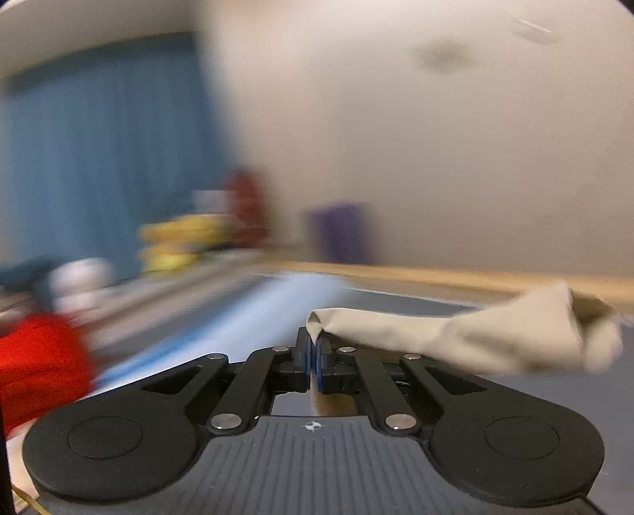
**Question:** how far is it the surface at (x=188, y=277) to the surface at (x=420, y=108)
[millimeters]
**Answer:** 1130 mm

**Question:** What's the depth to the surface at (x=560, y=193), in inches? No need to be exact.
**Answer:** 26 in

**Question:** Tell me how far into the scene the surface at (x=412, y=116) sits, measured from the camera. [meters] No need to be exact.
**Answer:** 0.96 m

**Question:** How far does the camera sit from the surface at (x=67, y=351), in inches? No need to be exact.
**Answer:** 21 in

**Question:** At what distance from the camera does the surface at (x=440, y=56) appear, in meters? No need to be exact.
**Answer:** 0.78 m

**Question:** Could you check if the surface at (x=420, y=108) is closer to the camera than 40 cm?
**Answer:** no

